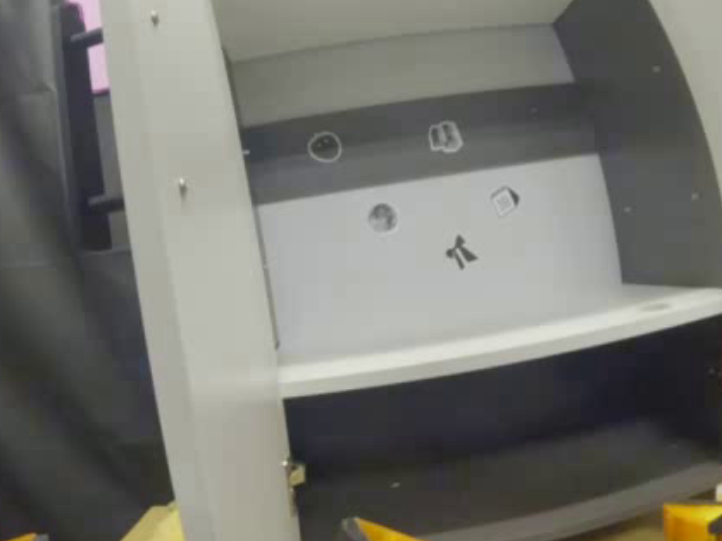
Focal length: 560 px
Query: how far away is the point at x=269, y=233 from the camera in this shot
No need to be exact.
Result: Depth: 75 cm.
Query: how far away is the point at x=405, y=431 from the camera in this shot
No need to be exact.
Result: Depth: 75 cm.
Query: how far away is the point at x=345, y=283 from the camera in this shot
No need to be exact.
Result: Depth: 75 cm.
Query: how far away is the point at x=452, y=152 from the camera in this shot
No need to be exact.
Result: Depth: 75 cm.
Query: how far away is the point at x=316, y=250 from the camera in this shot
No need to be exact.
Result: Depth: 75 cm.
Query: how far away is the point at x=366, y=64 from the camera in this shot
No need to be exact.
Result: Depth: 76 cm.
